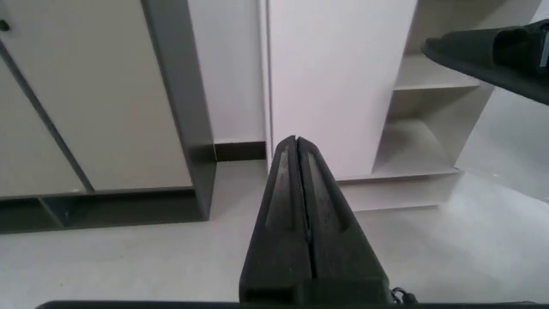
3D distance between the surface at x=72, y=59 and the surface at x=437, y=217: 920 mm
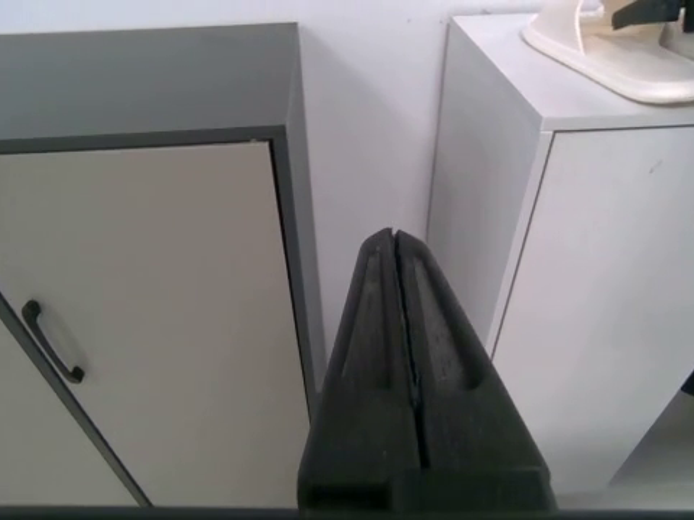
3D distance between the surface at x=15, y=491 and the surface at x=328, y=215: 557 mm
